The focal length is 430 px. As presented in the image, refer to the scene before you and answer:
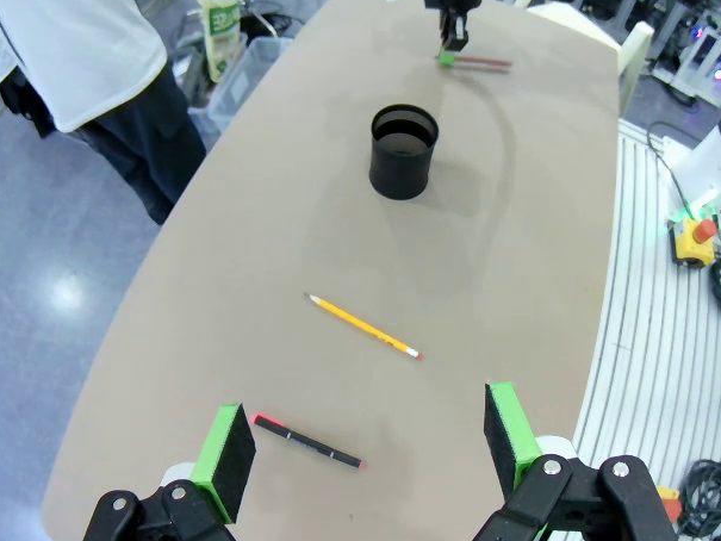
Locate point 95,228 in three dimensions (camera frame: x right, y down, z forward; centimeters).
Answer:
(-114.4, -19.0, 162.9)

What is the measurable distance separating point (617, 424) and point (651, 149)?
0.613 metres

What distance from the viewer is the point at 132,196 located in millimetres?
1681

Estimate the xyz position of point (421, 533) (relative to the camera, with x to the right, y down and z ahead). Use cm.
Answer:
(6.8, 29.3, 41.9)

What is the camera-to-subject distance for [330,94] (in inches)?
25.75

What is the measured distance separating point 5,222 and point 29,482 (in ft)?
4.156

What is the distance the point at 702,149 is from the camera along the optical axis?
0.652 meters

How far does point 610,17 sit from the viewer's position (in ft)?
6.736

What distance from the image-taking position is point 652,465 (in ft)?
1.805

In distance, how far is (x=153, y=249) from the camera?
0.552m

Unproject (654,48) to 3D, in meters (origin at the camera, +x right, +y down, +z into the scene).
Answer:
(1.745, -1.337, 1.905)

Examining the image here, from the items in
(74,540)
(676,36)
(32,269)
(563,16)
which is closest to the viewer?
(74,540)

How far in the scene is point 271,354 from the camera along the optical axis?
1.639ft

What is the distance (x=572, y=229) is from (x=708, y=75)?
8.291ft

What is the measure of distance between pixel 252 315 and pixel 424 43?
56.1 cm

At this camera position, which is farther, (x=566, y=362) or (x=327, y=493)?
(x=566, y=362)

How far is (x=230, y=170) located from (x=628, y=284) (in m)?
0.695

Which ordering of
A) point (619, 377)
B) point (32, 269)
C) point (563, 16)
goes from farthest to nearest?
point (32, 269) > point (563, 16) > point (619, 377)

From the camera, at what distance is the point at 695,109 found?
197.7 centimetres

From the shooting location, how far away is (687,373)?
1.991 ft

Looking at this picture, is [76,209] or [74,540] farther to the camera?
[76,209]

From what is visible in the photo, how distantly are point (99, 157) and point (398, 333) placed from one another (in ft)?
6.261

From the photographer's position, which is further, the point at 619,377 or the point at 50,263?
the point at 50,263
